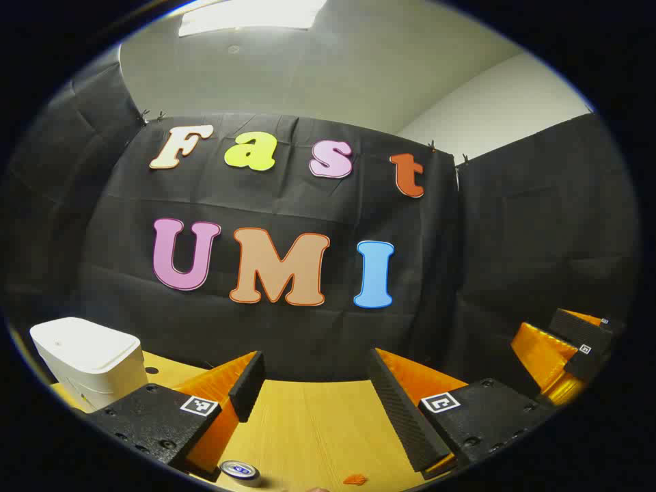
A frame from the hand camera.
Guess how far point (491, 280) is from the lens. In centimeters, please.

Roughly 62.7cm

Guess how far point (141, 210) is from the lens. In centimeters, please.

Roughly 65.0cm

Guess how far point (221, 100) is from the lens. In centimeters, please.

Roughly 148.5cm

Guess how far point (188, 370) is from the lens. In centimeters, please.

Roughly 52.3cm

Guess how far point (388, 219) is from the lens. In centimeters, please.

Roughly 83.4cm

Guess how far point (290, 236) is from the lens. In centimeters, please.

Roughly 76.7cm

